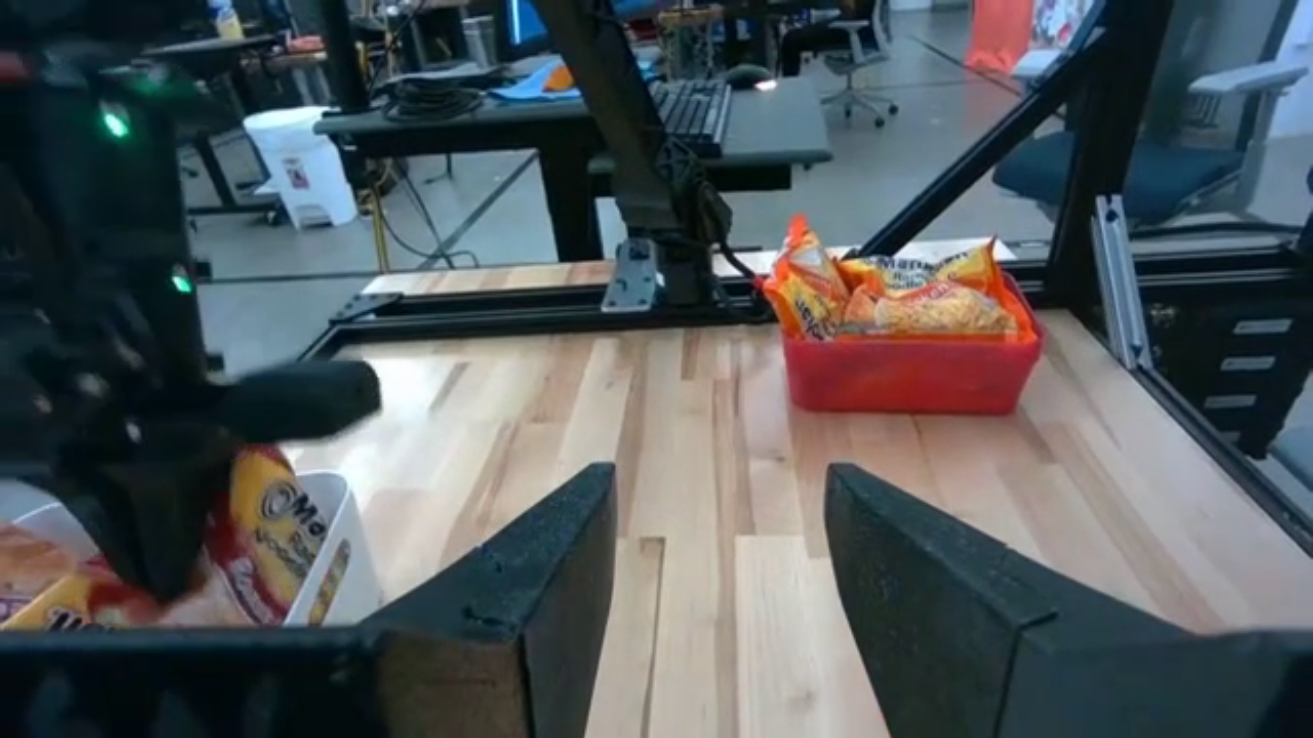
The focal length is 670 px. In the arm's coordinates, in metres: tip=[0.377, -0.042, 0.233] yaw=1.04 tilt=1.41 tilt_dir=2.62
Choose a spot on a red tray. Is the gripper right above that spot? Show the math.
Red tray: pixel (877, 376)
Spot straight below the gripper: below the picture
Gap right in the picture: about 0.135 m
Gap up in the picture: about 0.345 m
Picture right, in the arm's axes = (cos(yaw), sin(yaw)) = (cos(1.04), sin(1.04)) = (0.506, 0.862)
Picture up, in the arm's axes = (-sin(yaw), cos(yaw)) = (-0.862, 0.506)
Move = gap right * picture right + gap up * picture up = 0.135 * (0.506, 0.862) + 0.345 * (-0.862, 0.506) = (-0.229, 0.291) m
Target = tip + move = (0.377, -0.042) + (-0.229, 0.291) = (0.148, 0.249) m
Length of the move = sqrt((-0.229)^2 + 0.291^2) = 0.370 m
Lined up (within 0.02 m)? 0.370 >= 0.02, so no
